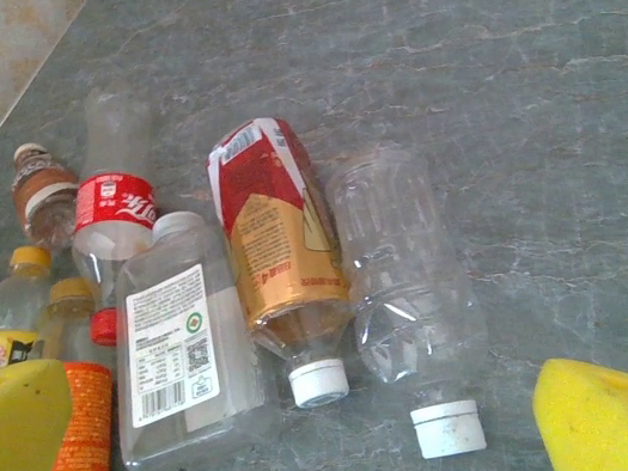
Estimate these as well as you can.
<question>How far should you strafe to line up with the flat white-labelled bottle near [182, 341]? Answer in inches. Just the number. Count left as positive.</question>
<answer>2.8</answer>
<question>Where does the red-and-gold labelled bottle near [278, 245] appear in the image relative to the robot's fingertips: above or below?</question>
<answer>above</answer>
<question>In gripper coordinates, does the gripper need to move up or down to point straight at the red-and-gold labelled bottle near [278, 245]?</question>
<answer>down</answer>
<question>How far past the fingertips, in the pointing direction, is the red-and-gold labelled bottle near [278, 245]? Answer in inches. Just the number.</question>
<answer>6.4</answer>
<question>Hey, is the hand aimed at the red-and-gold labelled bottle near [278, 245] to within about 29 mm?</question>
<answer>no</answer>
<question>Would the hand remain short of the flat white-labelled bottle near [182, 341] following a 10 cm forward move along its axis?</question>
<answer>yes</answer>
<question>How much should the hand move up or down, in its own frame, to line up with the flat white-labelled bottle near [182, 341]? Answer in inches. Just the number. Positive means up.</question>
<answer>-4.9</answer>
